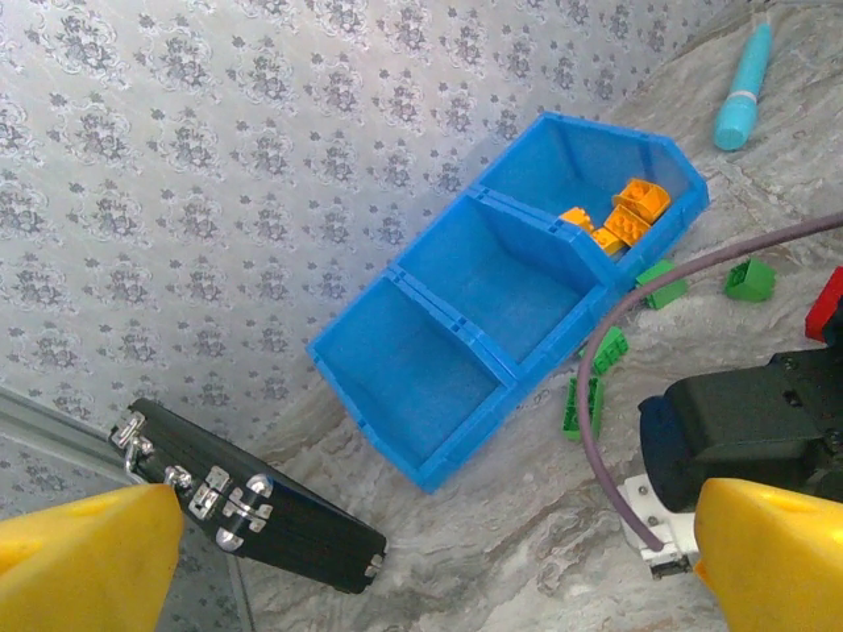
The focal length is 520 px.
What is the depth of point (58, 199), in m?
0.542
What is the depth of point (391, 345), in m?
0.713
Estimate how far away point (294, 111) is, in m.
0.612
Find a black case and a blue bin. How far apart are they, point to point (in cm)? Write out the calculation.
Black case: at (265, 519), depth: about 43.2 cm
Blue bin: at (502, 289), depth: about 70.6 cm
Difference across the image: about 31.6 cm
Depth difference = 70.6 - 43.2 = 27.4 cm
Distance = sqrt(difference across the image^2 + depth difference^2) = sqrt(31.6^2 + 27.4^2) = 41.8 cm
